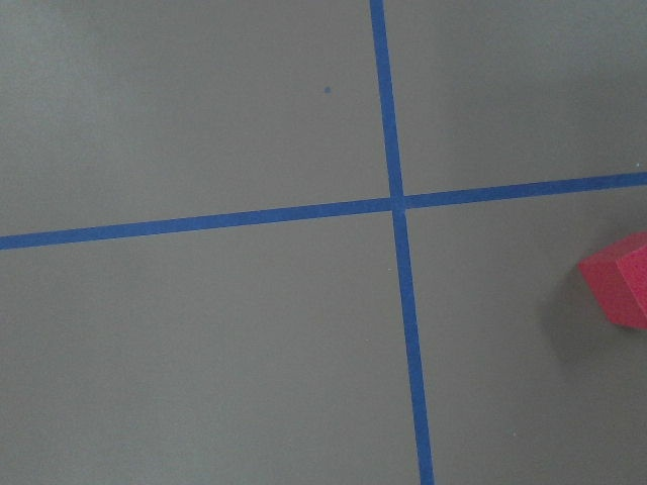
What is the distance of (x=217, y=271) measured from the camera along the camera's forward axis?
0.35 m

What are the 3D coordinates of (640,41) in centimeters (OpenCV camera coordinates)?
(24.0, -15.3, 35.2)

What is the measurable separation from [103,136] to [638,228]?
410mm

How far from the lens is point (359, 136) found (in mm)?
355

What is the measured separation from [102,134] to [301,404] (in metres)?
0.26

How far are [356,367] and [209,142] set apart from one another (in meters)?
0.20

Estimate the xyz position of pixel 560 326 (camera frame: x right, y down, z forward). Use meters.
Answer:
(0.176, 0.061, 0.348)

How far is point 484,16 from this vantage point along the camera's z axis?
35.5 centimetres

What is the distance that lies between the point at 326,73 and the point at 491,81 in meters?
0.12

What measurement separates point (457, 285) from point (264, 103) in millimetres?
200

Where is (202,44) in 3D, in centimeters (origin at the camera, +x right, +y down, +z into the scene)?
(-9.3, -15.3, 35.9)

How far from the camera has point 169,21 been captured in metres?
0.36

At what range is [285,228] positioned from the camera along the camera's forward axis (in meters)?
0.35

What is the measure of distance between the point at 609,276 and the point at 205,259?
0.28 m

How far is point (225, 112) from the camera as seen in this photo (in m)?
0.36

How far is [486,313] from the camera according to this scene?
13.76 inches

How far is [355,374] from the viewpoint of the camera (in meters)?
0.35

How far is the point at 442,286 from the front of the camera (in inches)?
13.81
